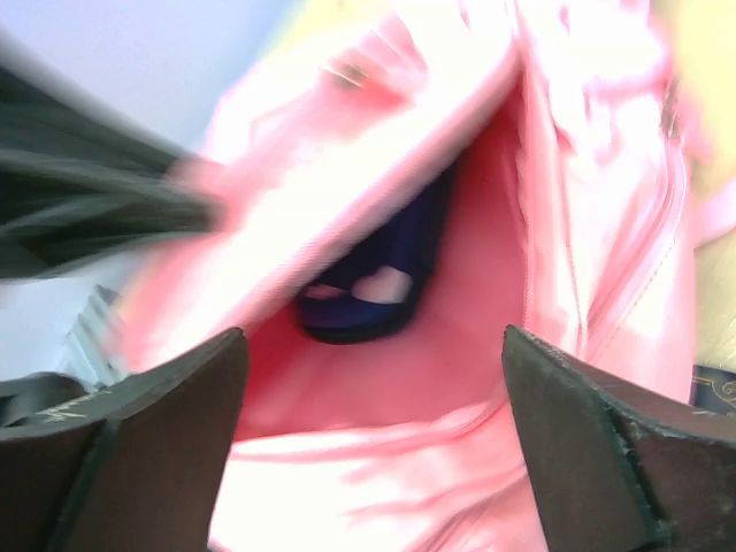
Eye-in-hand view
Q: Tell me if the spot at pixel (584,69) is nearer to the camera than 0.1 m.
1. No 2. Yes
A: 1
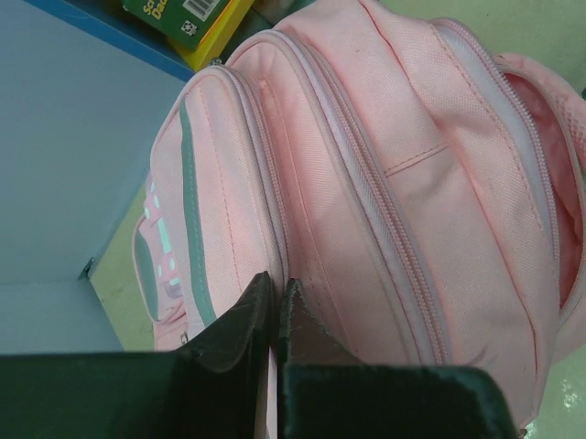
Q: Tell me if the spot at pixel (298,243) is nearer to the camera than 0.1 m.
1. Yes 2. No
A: 2
